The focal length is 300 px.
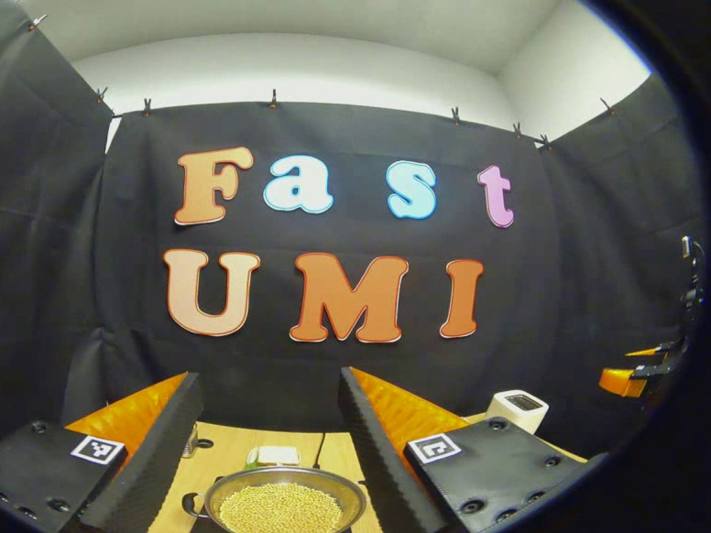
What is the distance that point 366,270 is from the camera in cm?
89.4

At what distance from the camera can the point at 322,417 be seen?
2.870 feet

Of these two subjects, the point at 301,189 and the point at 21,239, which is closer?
the point at 21,239

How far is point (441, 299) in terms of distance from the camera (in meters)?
0.921

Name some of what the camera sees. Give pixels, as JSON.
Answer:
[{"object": "bench", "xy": [206, 471]}, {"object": "pot", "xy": [279, 507]}]

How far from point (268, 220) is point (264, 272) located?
0.600 feet

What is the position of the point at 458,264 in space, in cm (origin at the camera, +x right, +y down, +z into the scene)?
(34.6, -0.3, 93.4)

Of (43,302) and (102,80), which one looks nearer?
(43,302)

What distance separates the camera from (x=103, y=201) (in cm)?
71.0

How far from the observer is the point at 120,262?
73.9 centimetres

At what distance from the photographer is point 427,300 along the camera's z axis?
913 mm

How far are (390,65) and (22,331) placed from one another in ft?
6.487

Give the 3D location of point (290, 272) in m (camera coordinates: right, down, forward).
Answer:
(-0.192, 0.021, 0.861)

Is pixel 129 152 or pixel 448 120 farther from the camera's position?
pixel 448 120

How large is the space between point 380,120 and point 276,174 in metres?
0.455

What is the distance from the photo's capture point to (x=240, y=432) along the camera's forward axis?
770mm

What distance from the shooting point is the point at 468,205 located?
3.208 ft

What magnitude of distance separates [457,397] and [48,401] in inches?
50.91
